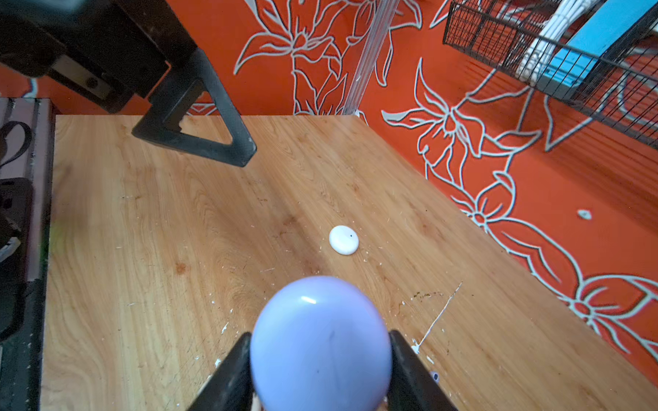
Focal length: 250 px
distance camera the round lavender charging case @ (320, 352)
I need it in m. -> It's roughly 0.08 meters from the lens.
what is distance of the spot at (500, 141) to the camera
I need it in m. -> That's 0.56 meters.
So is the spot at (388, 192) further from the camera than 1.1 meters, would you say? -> no
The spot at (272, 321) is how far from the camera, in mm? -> It's about 80 millimeters away.
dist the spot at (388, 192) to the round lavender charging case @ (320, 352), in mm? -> 511 millimeters
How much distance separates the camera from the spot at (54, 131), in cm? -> About 38 centimeters from the camera.
